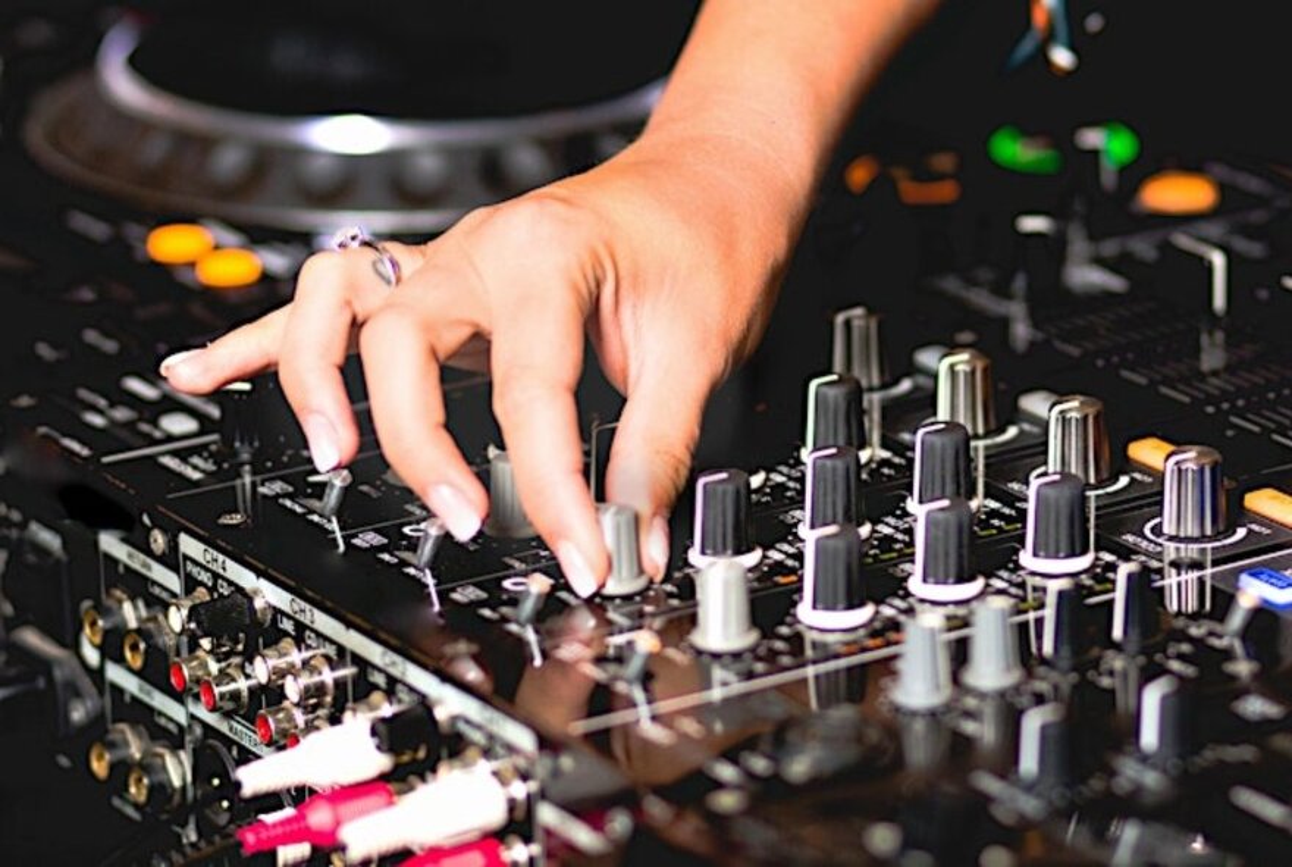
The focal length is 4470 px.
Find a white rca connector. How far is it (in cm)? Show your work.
Location: (319, 761)
Endpoints: (238, 781), (392, 756)
Size in pixels = √((392 − 238)² + (781 − 756)²) = 156 px
Real size ≈ 2.9 cm
Distance from the camera = focal length × real size ÷ size in pixels = 4470 × 2.9 ÷ 156 = 83.1 cm
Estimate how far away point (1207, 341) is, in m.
0.99
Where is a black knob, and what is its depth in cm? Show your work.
Location: (834, 581)
Endpoints: (834, 525), (834, 631)
Size in pixels = 631 − 525 = 106 px
Real size ≈ 1.9 cm
Distance from the camera = focal length × real size ÷ size in pixels = 4470 × 1.9 ÷ 106 = 80.1 cm
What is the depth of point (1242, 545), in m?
0.86
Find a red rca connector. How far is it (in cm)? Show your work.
Location: (316, 819)
Endpoints: (242, 847), (394, 789)
Size in pixels = √((394 − 242)² + (847 − 789)²) = 163 px
Real size ≈ 2.9 cm
Distance from the camera = focal length × real size ÷ size in pixels = 4470 × 2.9 ÷ 163 = 79.5 cm
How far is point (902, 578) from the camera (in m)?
0.84
